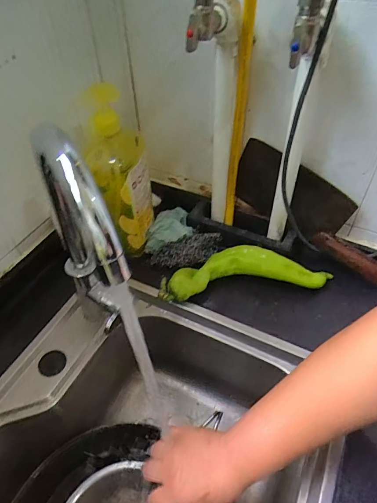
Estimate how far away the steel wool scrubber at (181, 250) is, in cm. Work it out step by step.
Endpoints: (151, 264), (221, 235)
Real span ≈ 12.8 cm
Apparent span = √((221 − 151)² + (264 − 235)²) = 76 px
Focal length ≈ 350 px
Depth = focal length × real span / apparent span = 350 × 12.8 / 76 = 58.9 cm
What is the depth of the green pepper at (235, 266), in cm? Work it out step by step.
Endpoints: (159, 293), (333, 275)
Real span ≈ 28.0 cm
Apparent span = √((333 − 159)² + (293 − 275)²) = 175 px
Depth = focal length × real span / apparent span = 350 × 28.0 / 175 = 56.0 cm
